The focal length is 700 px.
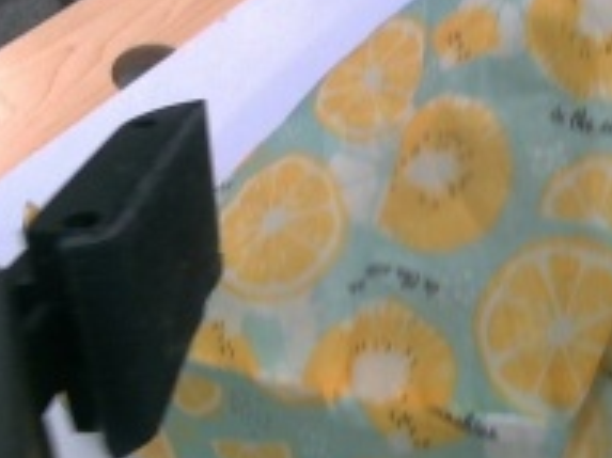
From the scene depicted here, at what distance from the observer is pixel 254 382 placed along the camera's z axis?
0.824ft

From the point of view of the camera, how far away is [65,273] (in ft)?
0.258

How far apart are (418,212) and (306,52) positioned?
0.809 ft

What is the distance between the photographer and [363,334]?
24.4 cm

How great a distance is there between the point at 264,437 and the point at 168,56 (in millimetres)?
306

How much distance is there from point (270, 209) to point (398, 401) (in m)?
0.086

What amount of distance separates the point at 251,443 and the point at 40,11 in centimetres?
134.5

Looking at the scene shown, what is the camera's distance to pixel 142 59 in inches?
18.94

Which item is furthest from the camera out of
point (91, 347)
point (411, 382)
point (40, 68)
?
point (40, 68)

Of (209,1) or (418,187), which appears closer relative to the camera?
(418,187)

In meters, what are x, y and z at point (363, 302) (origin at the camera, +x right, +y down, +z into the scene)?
(0.021, 0.026, 0.246)

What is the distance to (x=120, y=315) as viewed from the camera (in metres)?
0.081

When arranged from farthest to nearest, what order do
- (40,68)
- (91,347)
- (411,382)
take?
1. (40,68)
2. (411,382)
3. (91,347)

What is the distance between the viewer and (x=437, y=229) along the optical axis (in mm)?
238

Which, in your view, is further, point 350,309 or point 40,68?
point 40,68

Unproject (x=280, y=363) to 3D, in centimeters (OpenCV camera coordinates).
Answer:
(-0.8, 4.7, 25.0)

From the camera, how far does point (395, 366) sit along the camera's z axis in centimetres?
23.7

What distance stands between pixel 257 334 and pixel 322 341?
24 millimetres

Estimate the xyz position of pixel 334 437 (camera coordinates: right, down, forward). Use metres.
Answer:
(0.011, 0.072, 0.244)

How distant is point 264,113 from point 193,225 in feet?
1.108

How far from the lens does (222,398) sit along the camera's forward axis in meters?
0.260

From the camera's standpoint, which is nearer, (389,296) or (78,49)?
(389,296)

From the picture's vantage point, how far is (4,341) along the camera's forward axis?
0.070 m
